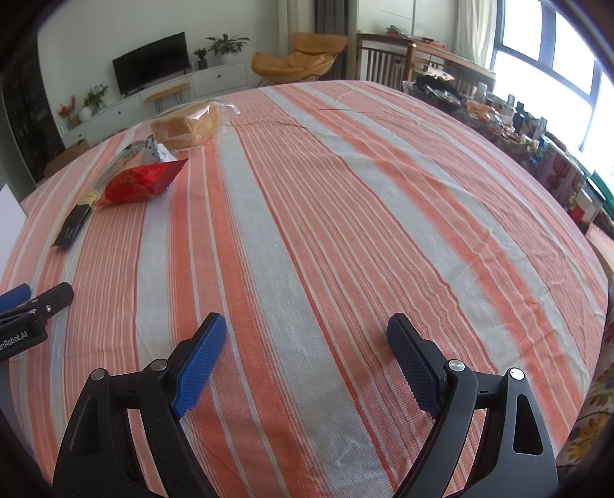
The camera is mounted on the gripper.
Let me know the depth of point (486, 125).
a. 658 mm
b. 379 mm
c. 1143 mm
b
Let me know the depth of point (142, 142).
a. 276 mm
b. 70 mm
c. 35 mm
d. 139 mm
a
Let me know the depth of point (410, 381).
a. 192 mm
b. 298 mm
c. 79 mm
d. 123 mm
c
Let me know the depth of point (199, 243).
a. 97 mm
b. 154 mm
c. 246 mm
b
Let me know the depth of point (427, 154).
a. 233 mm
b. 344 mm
a
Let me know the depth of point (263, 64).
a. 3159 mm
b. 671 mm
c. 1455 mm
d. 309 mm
c
